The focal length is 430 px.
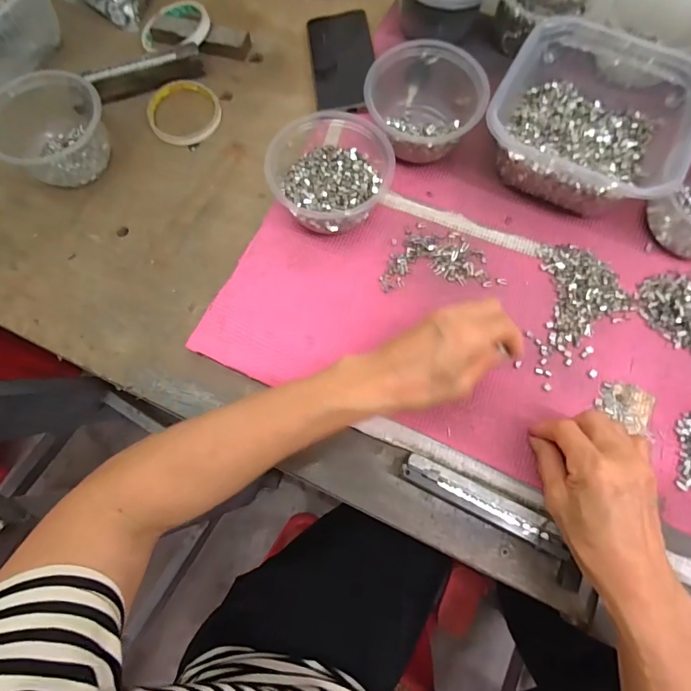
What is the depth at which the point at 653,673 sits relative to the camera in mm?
253

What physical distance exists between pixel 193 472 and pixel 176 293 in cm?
20.1

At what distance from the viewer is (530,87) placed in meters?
0.444

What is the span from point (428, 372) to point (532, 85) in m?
0.350

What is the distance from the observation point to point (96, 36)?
21.02 inches

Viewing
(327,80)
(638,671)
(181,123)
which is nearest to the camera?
(638,671)

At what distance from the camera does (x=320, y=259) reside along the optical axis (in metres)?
0.420

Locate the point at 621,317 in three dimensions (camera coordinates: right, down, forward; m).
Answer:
(0.258, -0.026, 0.397)

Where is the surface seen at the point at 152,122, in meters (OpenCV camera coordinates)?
(-0.221, -0.255, 0.487)

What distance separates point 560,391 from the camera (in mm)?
376

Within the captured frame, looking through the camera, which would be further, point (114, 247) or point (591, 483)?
point (114, 247)

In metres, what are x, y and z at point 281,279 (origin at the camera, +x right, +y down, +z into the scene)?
(-0.062, -0.064, 0.412)

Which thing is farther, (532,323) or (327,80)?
(327,80)

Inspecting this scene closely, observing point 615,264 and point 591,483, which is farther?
point 615,264

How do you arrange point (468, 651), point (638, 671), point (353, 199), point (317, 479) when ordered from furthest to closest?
1. point (468, 651)
2. point (353, 199)
3. point (317, 479)
4. point (638, 671)

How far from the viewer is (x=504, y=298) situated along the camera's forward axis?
0.407m

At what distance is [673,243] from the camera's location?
0.408 metres

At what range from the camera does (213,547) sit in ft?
3.184

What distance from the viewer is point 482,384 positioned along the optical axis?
1.244 ft

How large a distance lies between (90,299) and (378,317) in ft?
0.946

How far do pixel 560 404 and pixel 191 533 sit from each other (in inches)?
29.93

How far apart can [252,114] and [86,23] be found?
254 millimetres

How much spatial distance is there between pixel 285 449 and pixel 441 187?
314 mm
